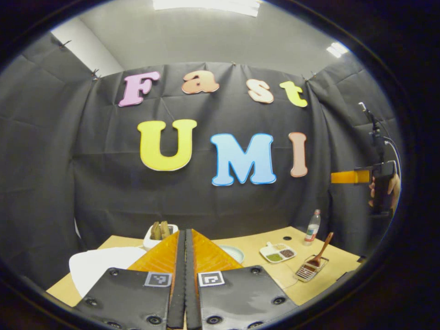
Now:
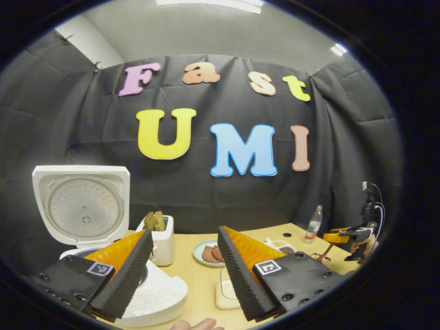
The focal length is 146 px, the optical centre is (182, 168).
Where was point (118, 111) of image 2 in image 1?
[119, 122]
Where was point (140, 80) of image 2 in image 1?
[140, 90]
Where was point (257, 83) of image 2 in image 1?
[256, 92]
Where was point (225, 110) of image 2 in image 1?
[225, 120]
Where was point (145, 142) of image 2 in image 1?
[148, 154]
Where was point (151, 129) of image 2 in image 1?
[153, 141]
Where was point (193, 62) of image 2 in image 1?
[191, 71]
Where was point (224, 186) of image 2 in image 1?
[226, 194]
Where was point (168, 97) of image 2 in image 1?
[168, 108]
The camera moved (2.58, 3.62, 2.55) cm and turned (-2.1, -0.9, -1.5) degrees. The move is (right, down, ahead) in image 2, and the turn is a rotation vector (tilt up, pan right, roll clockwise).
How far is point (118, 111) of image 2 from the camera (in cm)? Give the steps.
Same point in image 1: (119, 122)
Lens distortion: too large to triangulate
Estimated depth ≈ 83.6 cm
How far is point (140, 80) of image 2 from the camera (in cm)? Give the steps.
Same point in image 1: (140, 90)
Lens distortion: too large to triangulate
Estimated depth ≈ 85.9 cm
